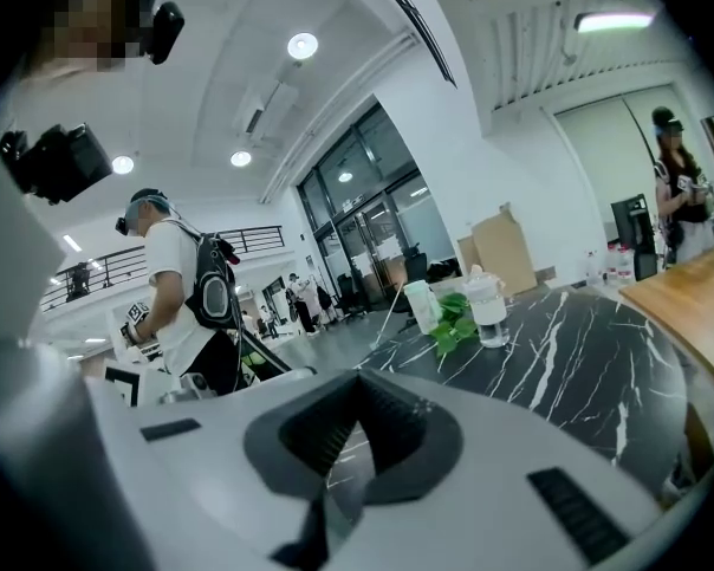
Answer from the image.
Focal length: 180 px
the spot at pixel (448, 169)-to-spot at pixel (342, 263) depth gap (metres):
2.25
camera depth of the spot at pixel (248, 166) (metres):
3.94
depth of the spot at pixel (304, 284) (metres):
4.36
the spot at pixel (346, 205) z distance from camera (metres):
4.17
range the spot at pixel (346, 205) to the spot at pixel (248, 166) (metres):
3.08
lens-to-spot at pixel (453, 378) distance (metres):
0.34
